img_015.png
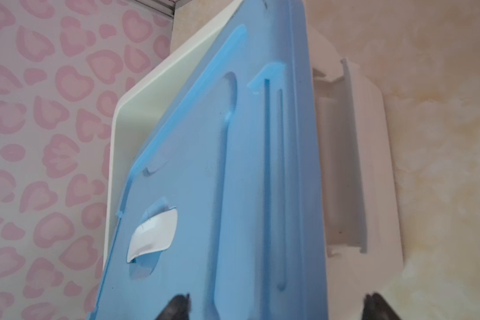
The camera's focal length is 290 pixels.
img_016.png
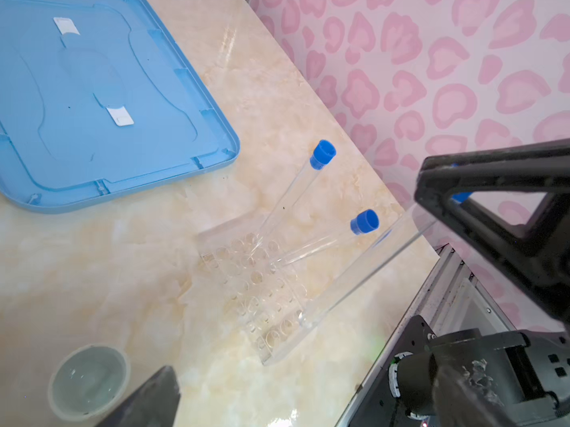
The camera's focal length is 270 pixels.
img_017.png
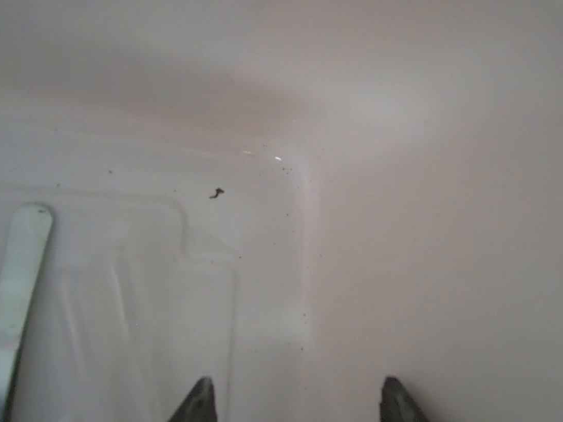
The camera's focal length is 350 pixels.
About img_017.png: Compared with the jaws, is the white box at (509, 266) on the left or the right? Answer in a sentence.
I'm going with right.
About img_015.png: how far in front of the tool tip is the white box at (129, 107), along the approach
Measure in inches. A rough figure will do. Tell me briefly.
Looks like 12 inches.
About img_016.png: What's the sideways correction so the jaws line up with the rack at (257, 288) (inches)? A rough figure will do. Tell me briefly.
Approximately 2 inches to the left.
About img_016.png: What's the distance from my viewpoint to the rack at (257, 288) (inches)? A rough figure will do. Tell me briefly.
Roughly 12 inches.
